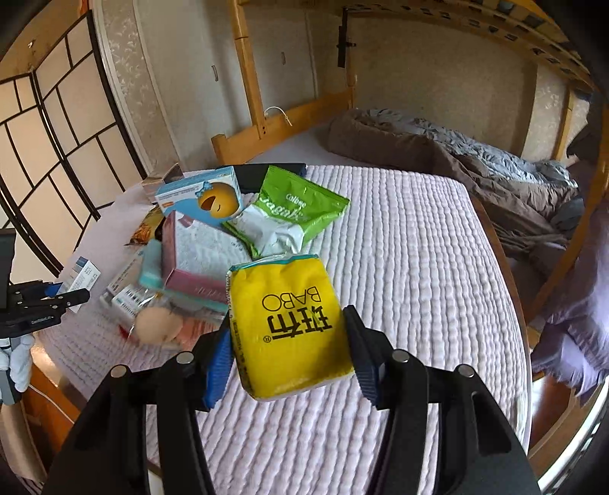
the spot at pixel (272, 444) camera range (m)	0.13
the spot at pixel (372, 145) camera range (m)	1.04
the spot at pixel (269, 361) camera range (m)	0.09
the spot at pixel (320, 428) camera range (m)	0.13
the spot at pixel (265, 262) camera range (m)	0.12
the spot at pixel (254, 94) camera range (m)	1.06
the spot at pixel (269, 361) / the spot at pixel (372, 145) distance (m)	1.20
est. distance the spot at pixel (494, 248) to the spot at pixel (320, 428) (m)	0.27
